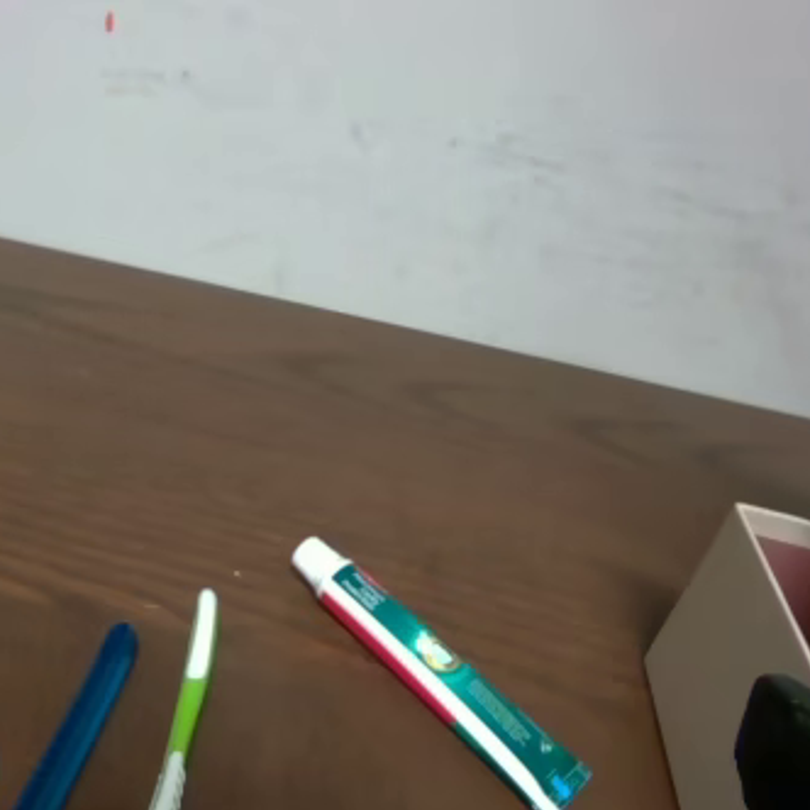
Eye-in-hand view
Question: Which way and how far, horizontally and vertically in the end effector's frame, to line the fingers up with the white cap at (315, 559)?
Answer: 0.01 meters left; 0.12 meters down

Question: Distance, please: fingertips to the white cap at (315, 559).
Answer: About 0.25 meters

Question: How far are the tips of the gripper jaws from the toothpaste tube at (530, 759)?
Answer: About 0.22 meters

